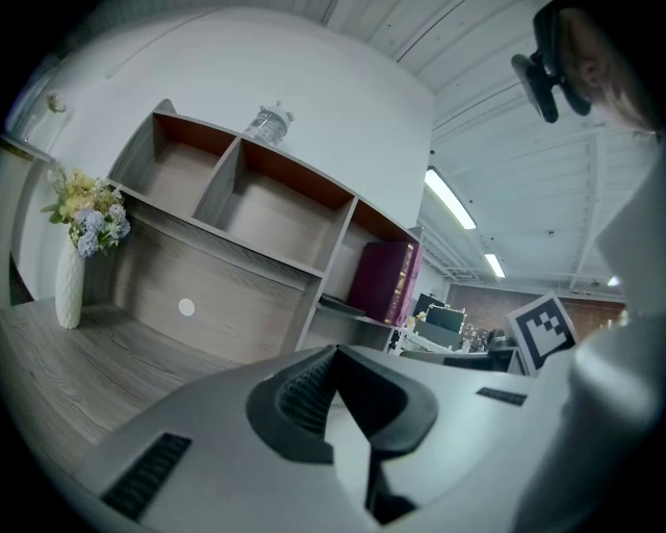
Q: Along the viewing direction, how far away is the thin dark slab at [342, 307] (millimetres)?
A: 339
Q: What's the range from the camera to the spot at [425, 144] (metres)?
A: 0.668
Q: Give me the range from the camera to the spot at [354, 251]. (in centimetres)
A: 50.8
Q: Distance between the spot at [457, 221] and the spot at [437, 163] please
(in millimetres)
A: 1244
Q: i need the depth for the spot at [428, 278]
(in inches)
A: 159.1
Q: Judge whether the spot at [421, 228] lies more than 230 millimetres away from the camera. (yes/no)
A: yes
